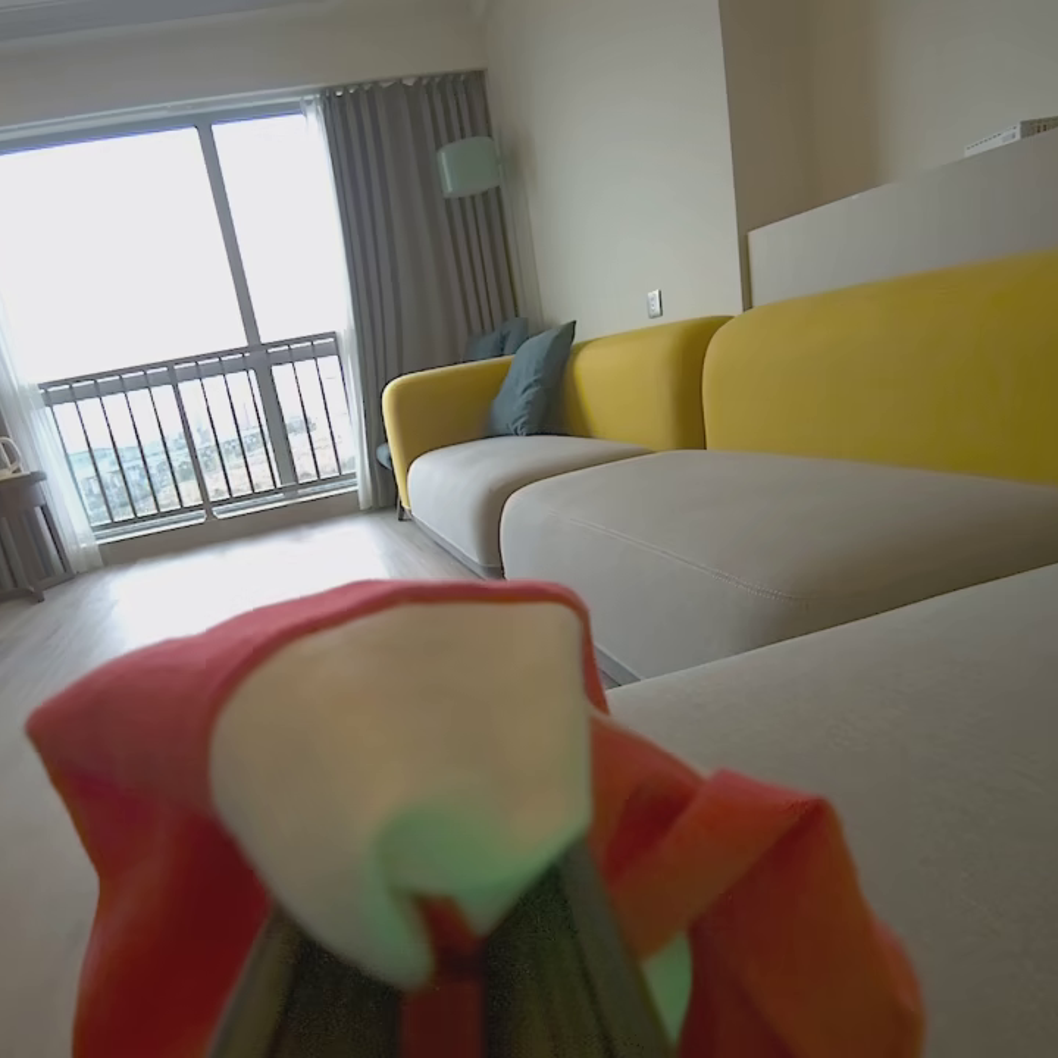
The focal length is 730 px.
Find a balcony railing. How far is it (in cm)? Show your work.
Pixel: (215, 431)
Opposite edges: (188, 357), (217, 511)
Size in pixels = sqrt((217 - 188)^2 + (511 - 357)^2) = 157 px
True size: about 78.2 cm
Distance from the camera = focal length * true size / size in pixels = 730 * 78.2 / 157 = 363.6 cm
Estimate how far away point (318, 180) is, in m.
3.494
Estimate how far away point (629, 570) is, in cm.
112.9
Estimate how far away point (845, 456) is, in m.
1.335
